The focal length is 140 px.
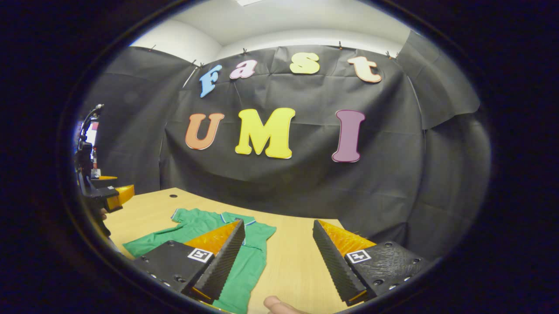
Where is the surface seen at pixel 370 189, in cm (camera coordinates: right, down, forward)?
(45.8, 16.5, 59.6)

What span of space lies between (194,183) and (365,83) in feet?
4.44

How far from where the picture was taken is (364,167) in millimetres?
613

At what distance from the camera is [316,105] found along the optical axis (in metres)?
0.69

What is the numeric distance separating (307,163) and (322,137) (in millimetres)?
165

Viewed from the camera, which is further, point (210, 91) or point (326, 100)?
point (210, 91)

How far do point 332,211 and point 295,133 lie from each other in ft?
1.74

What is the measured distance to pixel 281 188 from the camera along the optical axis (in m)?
0.75

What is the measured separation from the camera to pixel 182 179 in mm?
863

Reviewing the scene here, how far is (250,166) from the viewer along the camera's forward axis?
2.530ft

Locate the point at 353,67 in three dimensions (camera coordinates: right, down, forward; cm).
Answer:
(47.0, -68.9, 61.3)

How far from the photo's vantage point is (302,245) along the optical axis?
43.5cm

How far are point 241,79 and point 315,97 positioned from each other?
0.55 metres

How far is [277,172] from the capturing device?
2.419 ft

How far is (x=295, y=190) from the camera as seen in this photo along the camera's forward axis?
735 mm

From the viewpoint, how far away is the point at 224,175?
2.605ft

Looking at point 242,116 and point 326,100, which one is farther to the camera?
point 242,116

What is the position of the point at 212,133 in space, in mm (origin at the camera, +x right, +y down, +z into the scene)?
(-457, -210, 826)

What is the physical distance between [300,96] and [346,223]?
861mm

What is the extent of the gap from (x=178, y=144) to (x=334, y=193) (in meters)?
1.12

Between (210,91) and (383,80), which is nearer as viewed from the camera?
(383,80)
